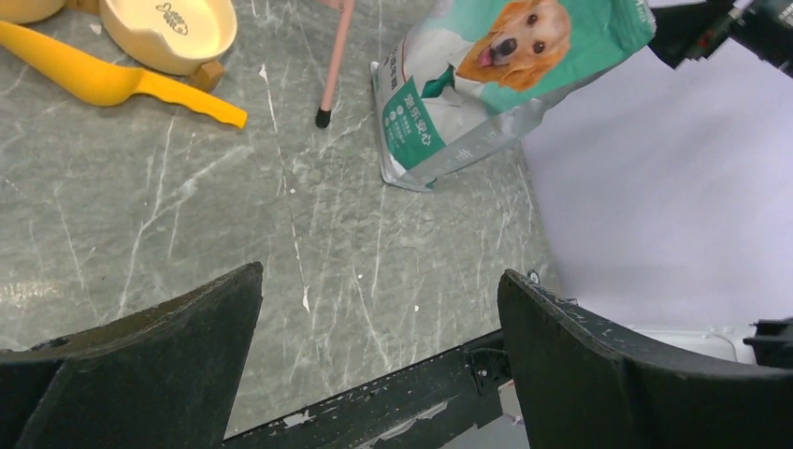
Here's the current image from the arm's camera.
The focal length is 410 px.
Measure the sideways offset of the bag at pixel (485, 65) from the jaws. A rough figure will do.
104 mm to the right

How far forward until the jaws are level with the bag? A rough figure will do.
347 mm

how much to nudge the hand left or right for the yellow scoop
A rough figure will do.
262 mm to the left

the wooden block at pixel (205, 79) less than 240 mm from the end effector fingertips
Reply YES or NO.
NO

